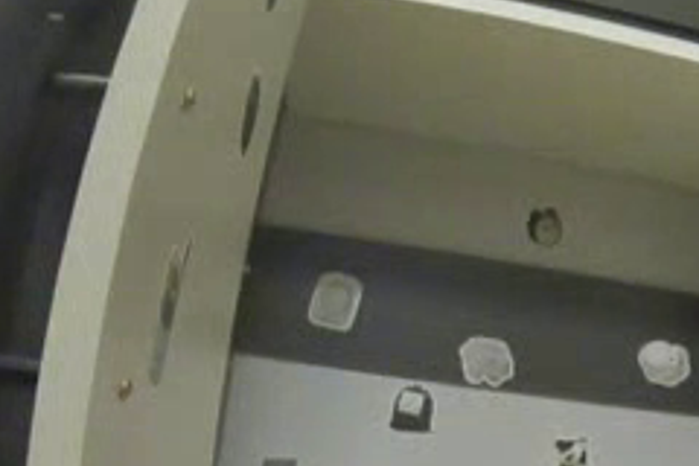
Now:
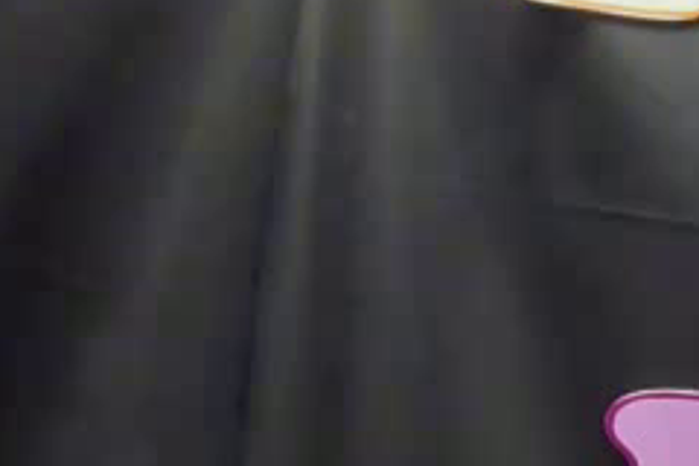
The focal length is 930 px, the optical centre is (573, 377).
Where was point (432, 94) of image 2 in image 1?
[10, 44]
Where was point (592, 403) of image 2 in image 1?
hidden
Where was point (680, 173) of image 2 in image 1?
hidden
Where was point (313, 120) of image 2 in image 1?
out of view
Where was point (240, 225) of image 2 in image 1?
out of view
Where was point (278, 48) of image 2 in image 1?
out of view
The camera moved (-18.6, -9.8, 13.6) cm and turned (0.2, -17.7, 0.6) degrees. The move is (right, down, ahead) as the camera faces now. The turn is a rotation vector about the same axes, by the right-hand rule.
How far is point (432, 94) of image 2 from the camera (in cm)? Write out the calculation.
In image 1: (10, 44)
Lens distortion: too large to triangulate
Estimated depth ≈ 70.3 cm
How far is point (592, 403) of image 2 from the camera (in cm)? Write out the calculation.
In image 1: hidden, so can't triangulate
Estimated depth ≈ 69.4 cm
